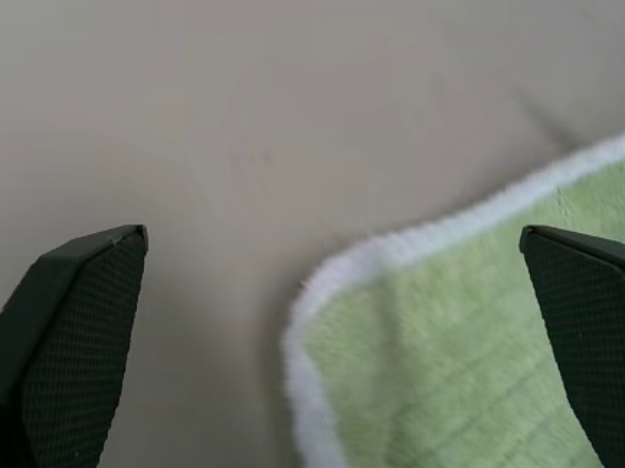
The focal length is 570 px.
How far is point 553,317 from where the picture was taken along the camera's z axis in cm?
9.9

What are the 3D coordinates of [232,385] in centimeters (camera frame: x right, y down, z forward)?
(-1.8, 3.4, 12.9)

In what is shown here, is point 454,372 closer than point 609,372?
No

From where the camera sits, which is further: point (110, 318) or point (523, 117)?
point (523, 117)

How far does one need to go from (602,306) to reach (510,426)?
3.09 inches

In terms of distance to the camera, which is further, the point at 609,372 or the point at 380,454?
the point at 380,454

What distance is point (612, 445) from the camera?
3.21 inches

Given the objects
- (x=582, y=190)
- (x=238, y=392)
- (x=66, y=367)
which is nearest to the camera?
(x=66, y=367)

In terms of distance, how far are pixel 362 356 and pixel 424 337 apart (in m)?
0.020

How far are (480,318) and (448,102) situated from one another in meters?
0.110

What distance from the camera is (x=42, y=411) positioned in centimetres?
6.2

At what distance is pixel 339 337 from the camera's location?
14.4 centimetres

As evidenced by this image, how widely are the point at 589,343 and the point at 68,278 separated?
0.075 meters

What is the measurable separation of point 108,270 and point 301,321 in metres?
0.069

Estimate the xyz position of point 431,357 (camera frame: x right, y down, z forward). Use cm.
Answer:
(3.0, 3.2, 15.1)

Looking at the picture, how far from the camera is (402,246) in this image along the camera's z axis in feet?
0.550

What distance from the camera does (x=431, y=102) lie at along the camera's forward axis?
235mm

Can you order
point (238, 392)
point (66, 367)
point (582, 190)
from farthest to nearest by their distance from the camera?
1. point (582, 190)
2. point (238, 392)
3. point (66, 367)

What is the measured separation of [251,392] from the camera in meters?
0.130

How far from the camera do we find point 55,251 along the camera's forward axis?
7.9 cm

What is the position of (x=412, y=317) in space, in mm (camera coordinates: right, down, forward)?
(26, 22, 155)

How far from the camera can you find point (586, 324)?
3.44 inches

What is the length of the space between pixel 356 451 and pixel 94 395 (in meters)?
0.072
